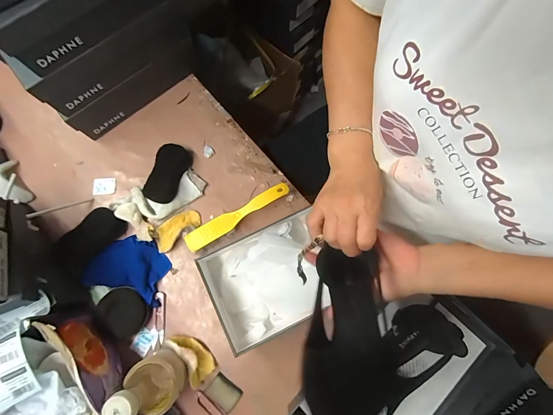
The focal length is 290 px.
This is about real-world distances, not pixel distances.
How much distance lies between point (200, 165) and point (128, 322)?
34.1cm

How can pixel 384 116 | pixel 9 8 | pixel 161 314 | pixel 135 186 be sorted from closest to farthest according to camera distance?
pixel 384 116 < pixel 9 8 < pixel 161 314 < pixel 135 186

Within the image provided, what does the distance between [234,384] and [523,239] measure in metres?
0.514

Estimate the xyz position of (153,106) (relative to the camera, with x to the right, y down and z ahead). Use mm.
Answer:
(-282, -231, 669)

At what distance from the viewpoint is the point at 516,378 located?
456mm

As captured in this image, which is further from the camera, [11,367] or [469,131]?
[11,367]

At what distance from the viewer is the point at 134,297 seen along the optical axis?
0.561 metres

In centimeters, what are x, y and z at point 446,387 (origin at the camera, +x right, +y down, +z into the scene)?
(27.1, 28.8, 46.6)

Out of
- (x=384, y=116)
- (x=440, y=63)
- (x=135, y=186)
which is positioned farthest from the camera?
(x=135, y=186)

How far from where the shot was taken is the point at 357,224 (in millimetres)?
326

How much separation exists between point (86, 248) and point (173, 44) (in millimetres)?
441

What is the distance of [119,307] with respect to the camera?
1.778 ft

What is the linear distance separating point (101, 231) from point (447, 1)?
0.637 meters

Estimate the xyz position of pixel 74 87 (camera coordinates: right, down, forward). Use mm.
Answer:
(-355, -210, 512)

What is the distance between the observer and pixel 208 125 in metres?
0.654

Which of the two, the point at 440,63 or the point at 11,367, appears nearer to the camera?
the point at 440,63

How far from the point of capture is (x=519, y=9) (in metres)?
0.173

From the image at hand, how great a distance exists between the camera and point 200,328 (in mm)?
569

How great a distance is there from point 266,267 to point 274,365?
0.681 feet

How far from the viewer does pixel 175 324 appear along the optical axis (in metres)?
0.566

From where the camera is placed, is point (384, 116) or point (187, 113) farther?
point (187, 113)

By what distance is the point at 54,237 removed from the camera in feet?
1.814

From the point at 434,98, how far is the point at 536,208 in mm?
113
